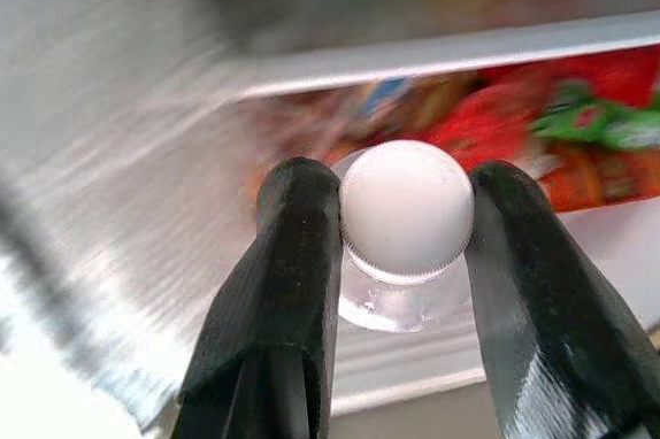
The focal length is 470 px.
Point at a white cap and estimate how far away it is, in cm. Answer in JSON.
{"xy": [406, 193], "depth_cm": 9.4}
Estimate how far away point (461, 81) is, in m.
0.52
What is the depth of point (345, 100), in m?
0.47
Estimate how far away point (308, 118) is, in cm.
41.8
